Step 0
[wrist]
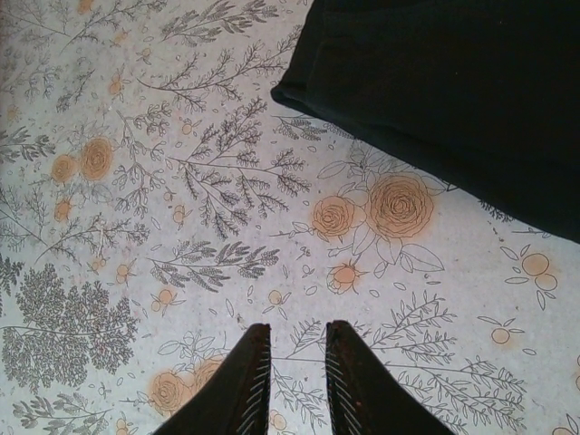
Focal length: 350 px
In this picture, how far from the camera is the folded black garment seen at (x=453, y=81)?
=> 193 millimetres
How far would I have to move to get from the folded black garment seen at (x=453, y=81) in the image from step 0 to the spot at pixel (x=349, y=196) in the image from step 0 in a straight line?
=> 86 millimetres
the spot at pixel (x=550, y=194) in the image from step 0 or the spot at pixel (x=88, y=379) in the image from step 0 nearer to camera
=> The spot at pixel (x=550, y=194) in the image from step 0
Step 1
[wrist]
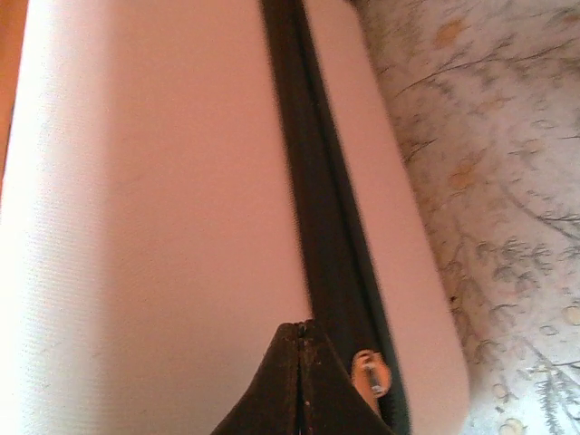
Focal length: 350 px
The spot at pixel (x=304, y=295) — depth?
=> 152 millimetres
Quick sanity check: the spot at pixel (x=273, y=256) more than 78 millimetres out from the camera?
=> Yes
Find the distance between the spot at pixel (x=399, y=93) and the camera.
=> 268 millimetres
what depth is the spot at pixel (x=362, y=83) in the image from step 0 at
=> 203 millimetres
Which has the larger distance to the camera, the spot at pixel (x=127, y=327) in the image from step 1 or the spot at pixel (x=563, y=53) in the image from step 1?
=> The spot at pixel (x=563, y=53) in the image from step 1
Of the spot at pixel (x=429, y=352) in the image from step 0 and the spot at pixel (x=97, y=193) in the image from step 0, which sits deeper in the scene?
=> The spot at pixel (x=97, y=193) in the image from step 0
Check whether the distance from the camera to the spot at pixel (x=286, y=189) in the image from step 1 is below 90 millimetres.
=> No
